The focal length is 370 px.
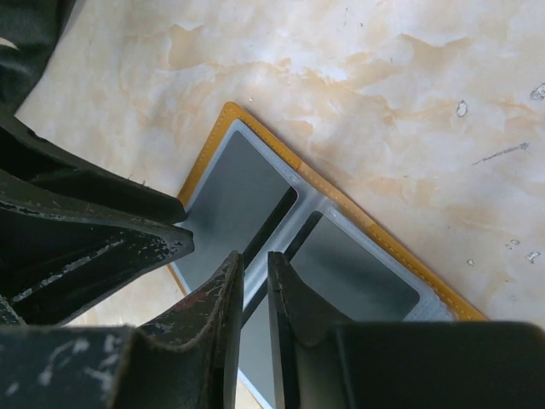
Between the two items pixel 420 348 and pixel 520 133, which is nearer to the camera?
pixel 420 348

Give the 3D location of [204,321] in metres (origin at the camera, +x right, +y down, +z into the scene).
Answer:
(-0.015, 0.025, 0.078)

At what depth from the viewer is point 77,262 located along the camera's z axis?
156 mm

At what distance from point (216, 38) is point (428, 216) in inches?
6.05

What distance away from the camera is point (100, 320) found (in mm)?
264

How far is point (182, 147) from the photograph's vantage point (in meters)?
0.224

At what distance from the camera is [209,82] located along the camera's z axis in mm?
214

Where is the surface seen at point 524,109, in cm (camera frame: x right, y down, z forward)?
(8.8, -3.3, 12.9)

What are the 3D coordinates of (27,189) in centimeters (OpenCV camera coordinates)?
(-9.3, -0.6, 13.7)

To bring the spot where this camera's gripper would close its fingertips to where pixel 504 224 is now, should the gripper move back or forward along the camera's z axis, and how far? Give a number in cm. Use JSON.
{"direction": "back", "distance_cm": 1.8}

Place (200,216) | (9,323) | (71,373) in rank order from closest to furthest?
(71,373), (9,323), (200,216)

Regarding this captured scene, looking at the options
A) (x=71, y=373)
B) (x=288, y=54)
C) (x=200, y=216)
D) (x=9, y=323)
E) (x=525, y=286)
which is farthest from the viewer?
(x=200, y=216)

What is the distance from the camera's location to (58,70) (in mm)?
318

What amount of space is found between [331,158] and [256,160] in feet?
0.129

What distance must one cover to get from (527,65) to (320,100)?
0.263 ft

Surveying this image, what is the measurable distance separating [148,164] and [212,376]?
0.196 m

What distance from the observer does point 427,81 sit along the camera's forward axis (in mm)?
148

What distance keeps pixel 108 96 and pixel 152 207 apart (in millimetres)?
126

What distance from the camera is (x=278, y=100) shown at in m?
0.187

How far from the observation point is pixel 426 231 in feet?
0.475

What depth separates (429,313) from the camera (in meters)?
0.137

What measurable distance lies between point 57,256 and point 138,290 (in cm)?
9.4

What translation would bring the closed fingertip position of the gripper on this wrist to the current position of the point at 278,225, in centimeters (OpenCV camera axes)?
(0.9, -1.1, 2.8)

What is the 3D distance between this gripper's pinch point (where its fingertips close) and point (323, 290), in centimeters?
3.5

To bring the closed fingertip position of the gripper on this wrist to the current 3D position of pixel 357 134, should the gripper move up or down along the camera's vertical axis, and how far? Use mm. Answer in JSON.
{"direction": "up", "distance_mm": 52}

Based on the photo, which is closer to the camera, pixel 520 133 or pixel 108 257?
pixel 520 133

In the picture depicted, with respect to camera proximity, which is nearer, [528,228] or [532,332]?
[532,332]
